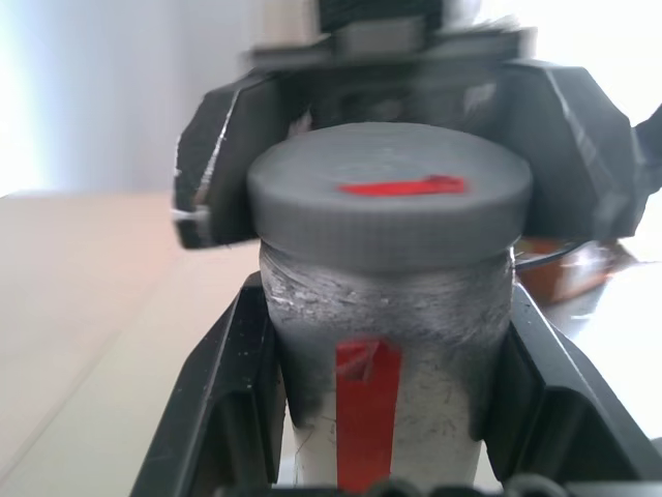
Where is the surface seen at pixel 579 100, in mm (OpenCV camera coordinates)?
(38, -23, 62)

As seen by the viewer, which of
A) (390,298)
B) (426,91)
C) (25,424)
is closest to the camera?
(390,298)

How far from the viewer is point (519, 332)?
0.067 metres

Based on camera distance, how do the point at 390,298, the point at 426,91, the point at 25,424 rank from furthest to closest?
the point at 25,424, the point at 426,91, the point at 390,298

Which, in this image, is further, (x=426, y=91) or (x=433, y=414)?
(x=426, y=91)

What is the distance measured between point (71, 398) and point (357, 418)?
11.96 inches

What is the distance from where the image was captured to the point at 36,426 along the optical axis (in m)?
0.267

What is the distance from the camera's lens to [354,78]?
0.098 meters

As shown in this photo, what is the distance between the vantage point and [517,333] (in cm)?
6.7

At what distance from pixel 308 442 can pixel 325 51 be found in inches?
3.47

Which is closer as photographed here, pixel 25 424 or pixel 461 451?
pixel 461 451

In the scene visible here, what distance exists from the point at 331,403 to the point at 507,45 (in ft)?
0.266

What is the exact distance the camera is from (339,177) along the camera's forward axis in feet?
0.195

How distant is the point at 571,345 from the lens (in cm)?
6.5

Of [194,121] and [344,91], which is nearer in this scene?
[194,121]

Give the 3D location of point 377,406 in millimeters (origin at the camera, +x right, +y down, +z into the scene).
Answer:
(7, 25, 65)

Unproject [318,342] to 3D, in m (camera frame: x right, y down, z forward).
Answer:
(-0.002, 0.014, 0.063)

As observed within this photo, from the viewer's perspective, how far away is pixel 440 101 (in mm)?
97

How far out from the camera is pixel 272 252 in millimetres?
64

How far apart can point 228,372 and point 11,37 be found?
0.951 m

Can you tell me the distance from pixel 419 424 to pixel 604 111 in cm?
5.8

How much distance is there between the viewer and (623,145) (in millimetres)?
60

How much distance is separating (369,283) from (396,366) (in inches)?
0.57
